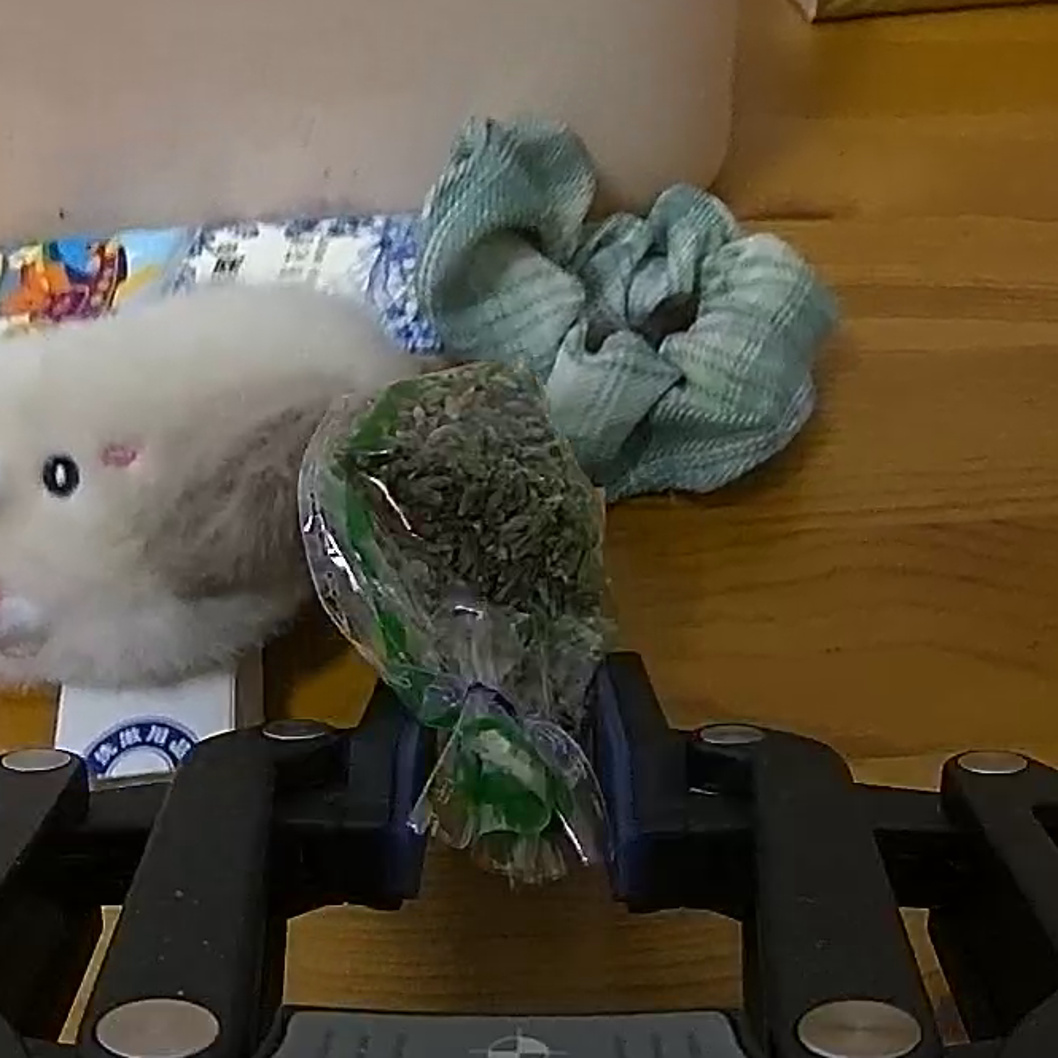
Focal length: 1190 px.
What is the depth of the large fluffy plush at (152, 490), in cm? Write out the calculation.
True size ~ 5.8 cm
Edge pixels: (116, 312), (190, 674)
Apparent size = sqrt((190 - 116)**2 + (674 - 312)**2) = 369 px
Distance = focal length * true size / apparent size = 1190 * 5.8 / 369 = 18.7 cm
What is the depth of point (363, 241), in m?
0.256
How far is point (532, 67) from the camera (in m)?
0.240
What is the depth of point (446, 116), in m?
0.249
